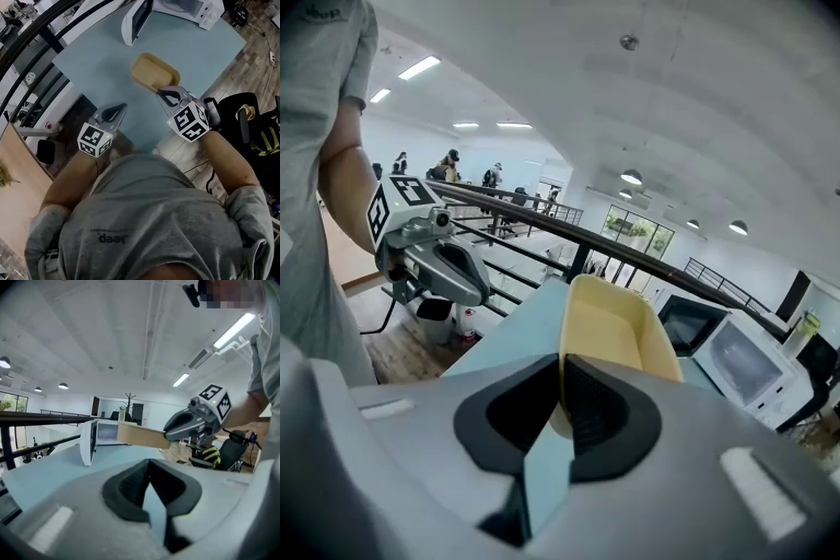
The container seen at (x=615, y=328) from the spot at pixel (x=553, y=157), distance?
6.27 m.
In this picture, how far from the camera is the spot at pixel (x=553, y=157)?
4.84 m.
Is the distance from the camera to the container seen at (x=615, y=328) smaller than the distance from the camera to the spot at pixel (x=717, y=282)? (Y/N)
Y.
Estimate the distance between the camera and the spot at pixel (x=693, y=190).
4.37 m.
How much distance separates the camera from the spot at pixel (x=608, y=122)?
3.15 m.
So is the spot at pixel (x=430, y=338) further from the camera than 2.3 m, would you say? (Y/N)
N.
I want to know how far the spot at pixel (x=459, y=316) is from the camera.
1.01 m.
